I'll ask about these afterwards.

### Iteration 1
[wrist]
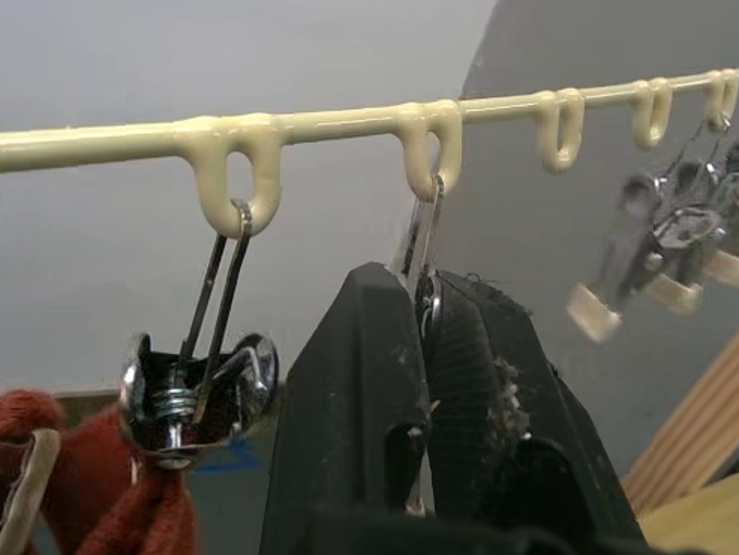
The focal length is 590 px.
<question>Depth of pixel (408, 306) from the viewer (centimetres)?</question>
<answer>8.0</answer>
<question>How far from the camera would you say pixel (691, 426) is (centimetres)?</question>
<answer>47.0</answer>
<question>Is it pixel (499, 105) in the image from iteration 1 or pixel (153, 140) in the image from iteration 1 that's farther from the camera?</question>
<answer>pixel (499, 105) in the image from iteration 1</answer>
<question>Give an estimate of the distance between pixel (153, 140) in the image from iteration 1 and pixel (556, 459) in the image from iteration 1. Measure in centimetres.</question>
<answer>7.1</answer>

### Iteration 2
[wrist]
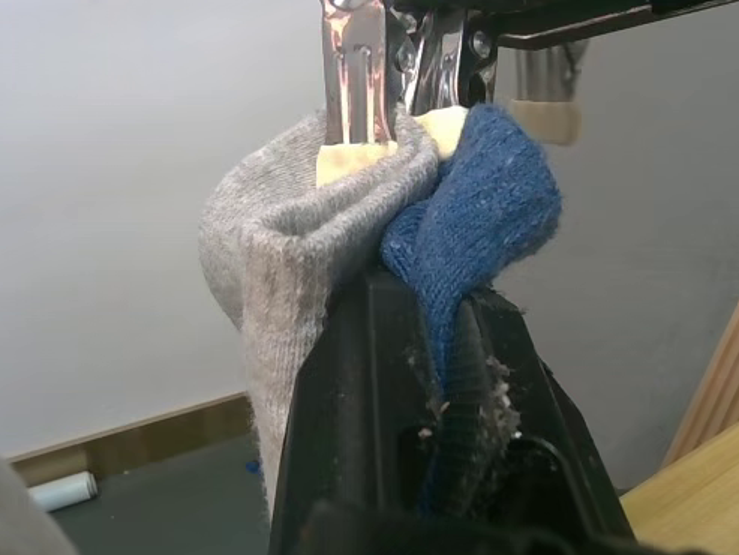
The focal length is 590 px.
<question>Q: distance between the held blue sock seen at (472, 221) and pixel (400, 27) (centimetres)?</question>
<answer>5.3</answer>
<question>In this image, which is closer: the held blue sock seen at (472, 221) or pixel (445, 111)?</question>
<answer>held blue sock seen at (472, 221)</answer>
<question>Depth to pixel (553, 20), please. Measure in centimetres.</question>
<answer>11.2</answer>
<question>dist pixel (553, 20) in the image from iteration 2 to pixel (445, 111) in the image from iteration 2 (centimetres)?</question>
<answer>3.0</answer>
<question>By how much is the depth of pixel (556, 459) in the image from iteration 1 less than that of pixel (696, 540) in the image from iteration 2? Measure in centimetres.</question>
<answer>21.8</answer>
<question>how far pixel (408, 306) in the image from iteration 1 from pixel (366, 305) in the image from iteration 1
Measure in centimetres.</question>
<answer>0.6</answer>
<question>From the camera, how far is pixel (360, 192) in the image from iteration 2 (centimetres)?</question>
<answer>8.9</answer>
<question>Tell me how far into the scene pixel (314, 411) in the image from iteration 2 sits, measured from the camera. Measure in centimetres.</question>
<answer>6.7</answer>
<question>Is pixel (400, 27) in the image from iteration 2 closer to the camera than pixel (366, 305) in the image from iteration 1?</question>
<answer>no</answer>
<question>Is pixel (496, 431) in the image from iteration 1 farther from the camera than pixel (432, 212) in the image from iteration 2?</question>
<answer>no</answer>
